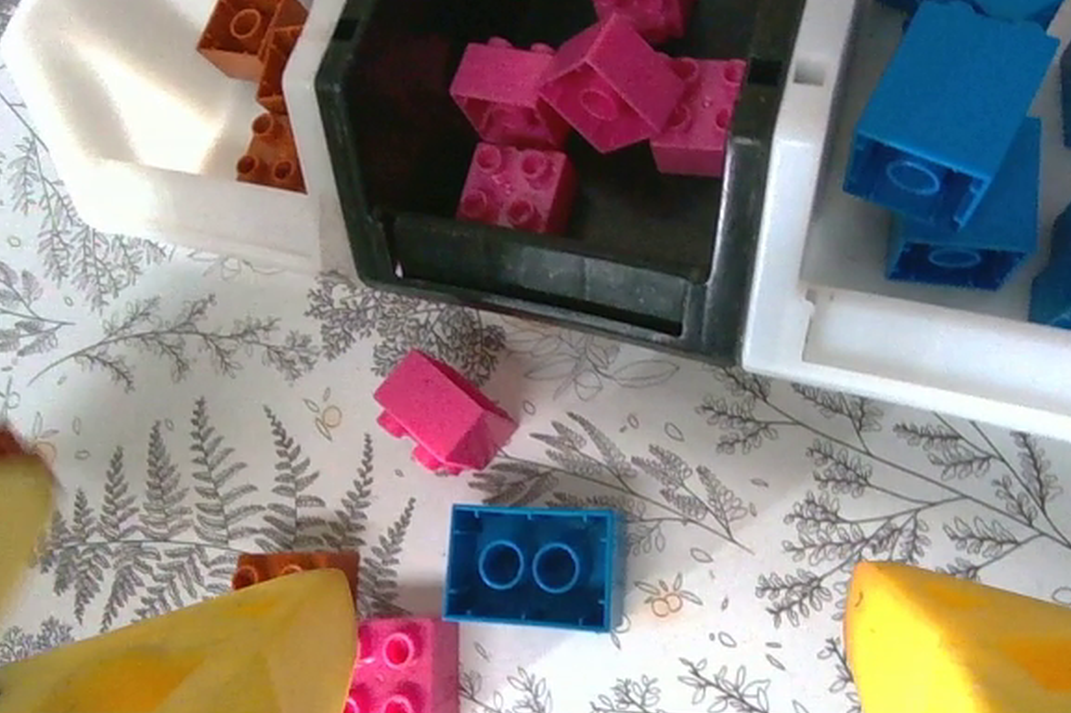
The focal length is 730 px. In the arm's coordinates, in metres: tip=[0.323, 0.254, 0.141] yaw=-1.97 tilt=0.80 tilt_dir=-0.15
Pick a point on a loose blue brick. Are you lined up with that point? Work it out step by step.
Loose blue brick: pixel (533, 565)
Going straight down, the gripper lands at: (705, 588)
Error right in the picture ≈ -0.046 m
Error up in the picture ≈ 0.008 m
Picture right, in the arm's axes = (cos(yaw), sin(yaw)) = (cos(-1.97), sin(-1.97)) = (-0.389, -0.921)
Picture up, in the arm's axes = (-sin(yaw), cos(yaw)) = (0.921, -0.389)
Move = error right × picture right + error up × picture up = -0.046 × (-0.389, -0.921) + 0.008 × (0.921, -0.389) = (0.025, 0.039) m
Target = tip + move = (0.323, 0.254) + (0.025, 0.039) = (0.348, 0.293) m
Length of the move = √(0.025² + 0.039²) = 0.046 m
Lined up (within 0.02 m)? 0.046 ≥ 0.02, so no
